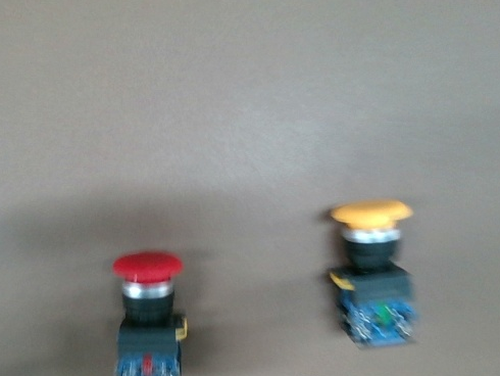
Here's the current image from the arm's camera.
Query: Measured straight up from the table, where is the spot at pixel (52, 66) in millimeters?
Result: Approx. 0 mm.
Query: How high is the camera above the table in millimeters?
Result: Approx. 230 mm.
